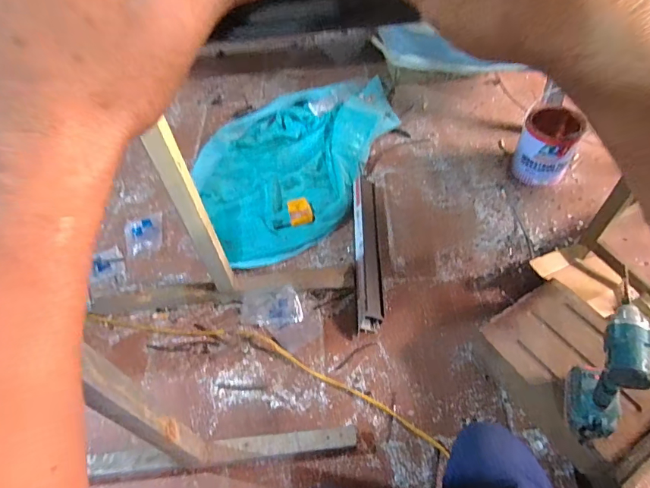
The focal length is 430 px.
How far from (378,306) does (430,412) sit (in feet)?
0.891

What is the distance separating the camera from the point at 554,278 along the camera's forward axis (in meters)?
0.953

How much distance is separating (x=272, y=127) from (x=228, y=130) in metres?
0.145

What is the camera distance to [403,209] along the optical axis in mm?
1256

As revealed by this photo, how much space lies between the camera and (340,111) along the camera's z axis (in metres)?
1.502

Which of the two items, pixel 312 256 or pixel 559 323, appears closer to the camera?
pixel 559 323

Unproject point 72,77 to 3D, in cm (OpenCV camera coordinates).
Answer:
(-9.1, -6.0, 16.8)

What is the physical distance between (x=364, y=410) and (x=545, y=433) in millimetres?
381

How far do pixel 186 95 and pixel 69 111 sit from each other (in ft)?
5.126

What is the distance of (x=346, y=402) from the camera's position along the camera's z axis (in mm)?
943

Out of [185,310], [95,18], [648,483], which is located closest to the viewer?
[95,18]

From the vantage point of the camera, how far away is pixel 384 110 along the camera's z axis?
4.928 ft

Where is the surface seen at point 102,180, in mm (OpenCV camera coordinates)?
(-89, -26, 185)

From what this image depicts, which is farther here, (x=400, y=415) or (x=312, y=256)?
(x=312, y=256)

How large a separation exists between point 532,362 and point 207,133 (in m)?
1.233

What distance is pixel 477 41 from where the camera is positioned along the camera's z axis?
0.169m

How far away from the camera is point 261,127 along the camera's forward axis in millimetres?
1508

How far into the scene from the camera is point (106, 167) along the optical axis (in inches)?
7.31

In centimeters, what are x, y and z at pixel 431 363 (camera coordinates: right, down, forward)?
(25.1, 28.1, 98.2)

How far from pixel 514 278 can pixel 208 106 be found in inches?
46.92

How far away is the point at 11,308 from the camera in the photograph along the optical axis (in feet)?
0.570

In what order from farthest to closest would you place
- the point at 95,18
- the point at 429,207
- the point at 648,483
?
the point at 429,207
the point at 648,483
the point at 95,18

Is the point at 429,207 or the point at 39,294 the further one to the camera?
the point at 429,207
